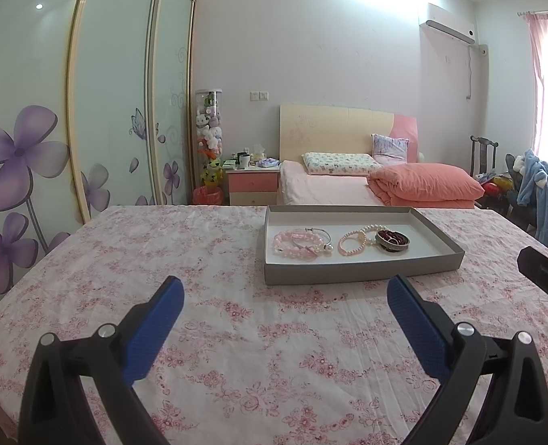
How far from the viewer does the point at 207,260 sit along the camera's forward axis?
37.8cm

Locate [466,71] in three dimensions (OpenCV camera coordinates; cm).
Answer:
(239.7, -187.1, 193.5)

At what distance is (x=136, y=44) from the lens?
3.413ft

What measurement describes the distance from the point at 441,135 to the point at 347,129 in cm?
126.5

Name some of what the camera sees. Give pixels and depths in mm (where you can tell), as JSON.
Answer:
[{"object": "shallow grey tray", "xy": [351, 271], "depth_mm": 318}, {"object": "thin silver bangle", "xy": [319, 234]}, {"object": "pink nightstand", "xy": [253, 184], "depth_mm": 2147}, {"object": "table", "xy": [85, 289], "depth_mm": 283}, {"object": "pearl bracelet", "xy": [349, 243]}, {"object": "folded coral quilt", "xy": [424, 184], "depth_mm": 1226}]

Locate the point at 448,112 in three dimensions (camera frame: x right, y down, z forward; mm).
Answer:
(2069, -1289, 2186)

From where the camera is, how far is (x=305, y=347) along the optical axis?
0.766ft

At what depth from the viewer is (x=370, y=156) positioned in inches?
85.96

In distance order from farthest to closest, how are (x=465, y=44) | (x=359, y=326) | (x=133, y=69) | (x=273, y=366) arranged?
(x=465, y=44)
(x=133, y=69)
(x=359, y=326)
(x=273, y=366)

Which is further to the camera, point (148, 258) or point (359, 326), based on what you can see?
point (148, 258)

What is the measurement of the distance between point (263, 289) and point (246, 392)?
0.151m

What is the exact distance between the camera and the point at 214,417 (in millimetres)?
158

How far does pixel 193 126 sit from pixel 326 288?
7.683 ft

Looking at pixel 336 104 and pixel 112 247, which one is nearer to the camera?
pixel 112 247

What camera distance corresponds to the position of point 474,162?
6.722ft

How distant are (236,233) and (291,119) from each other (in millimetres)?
2006

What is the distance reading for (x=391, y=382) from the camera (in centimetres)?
18.1

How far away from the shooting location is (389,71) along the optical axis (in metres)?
2.029
